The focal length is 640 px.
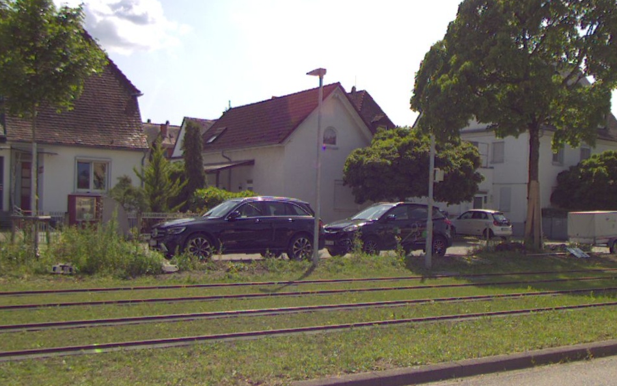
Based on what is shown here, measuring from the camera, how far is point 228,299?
10.7m

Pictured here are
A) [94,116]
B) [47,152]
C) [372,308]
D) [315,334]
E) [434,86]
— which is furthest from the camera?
[94,116]

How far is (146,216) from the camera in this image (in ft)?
75.1

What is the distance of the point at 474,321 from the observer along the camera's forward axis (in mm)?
9233

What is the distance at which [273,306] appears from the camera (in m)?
10.2

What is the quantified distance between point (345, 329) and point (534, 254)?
1416 centimetres

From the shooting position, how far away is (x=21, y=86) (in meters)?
13.3

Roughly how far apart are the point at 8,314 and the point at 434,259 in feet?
39.3

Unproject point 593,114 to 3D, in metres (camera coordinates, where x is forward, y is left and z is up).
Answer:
(24.90, -11.00, 2.90)

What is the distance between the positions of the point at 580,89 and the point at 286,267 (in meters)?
13.5

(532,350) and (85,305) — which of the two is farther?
(85,305)

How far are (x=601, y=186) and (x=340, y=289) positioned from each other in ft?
102

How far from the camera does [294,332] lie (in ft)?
26.0

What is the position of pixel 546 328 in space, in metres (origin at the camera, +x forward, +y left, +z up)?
(8.44, -3.16, -1.72)

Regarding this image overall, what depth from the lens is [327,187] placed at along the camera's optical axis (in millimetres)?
34167

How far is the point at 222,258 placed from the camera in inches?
678

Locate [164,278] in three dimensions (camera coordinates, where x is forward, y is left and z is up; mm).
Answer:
(13044, 2944, -1676)

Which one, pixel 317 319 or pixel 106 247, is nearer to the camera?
pixel 317 319

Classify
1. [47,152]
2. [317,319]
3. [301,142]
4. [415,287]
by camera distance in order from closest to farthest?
[317,319]
[415,287]
[47,152]
[301,142]

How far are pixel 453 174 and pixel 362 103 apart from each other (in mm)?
25974

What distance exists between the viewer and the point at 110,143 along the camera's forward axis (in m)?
27.5

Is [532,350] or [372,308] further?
[372,308]

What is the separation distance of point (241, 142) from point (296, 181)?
14.2ft
